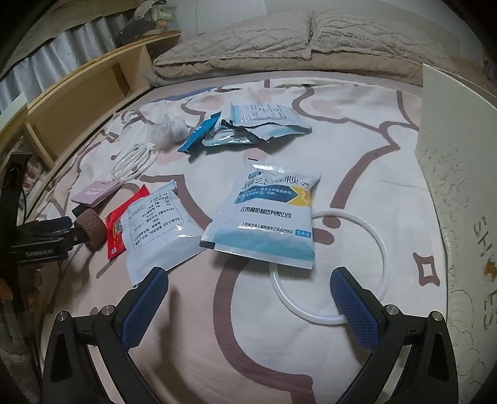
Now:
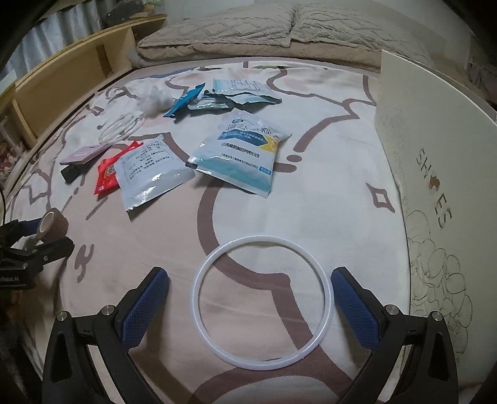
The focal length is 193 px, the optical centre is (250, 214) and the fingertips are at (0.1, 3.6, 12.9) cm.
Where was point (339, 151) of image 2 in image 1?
[383, 205]
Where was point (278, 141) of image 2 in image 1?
[308, 188]
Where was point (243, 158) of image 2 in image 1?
[271, 223]
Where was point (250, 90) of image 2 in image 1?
[274, 119]
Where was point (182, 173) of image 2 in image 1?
[196, 242]
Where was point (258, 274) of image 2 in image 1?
[279, 374]
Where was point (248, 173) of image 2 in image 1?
[281, 242]
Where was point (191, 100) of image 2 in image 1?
[206, 133]
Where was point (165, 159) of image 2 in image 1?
[174, 222]
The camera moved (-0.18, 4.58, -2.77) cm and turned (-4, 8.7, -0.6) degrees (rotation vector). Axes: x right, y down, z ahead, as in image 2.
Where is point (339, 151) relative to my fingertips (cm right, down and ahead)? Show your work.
In image 1: (383, 205)
Lens distortion: too large to triangulate
Estimated depth ≈ 16.7 cm
Right of the camera ≈ 8.6 cm
Down from the camera ≈ -6.2 cm
Offset = (right, down, depth) - fingertips = (8.6, -6.2, 16.7) - (0.1, 3.6, 12.9) = (8.5, -9.8, 3.8) cm
Between the fingers? no
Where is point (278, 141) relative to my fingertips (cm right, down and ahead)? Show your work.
In image 1: (308, 188)
Lens distortion: too large to triangulate
Estimated depth ≈ 16.7 cm
Right of the camera ≈ 2.5 cm
Down from the camera ≈ -6.8 cm
Offset = (right, down, depth) - fingertips = (2.5, -6.8, 16.7) - (0.1, 3.6, 12.9) = (2.4, -10.4, 3.8) cm
Between the fingers? no
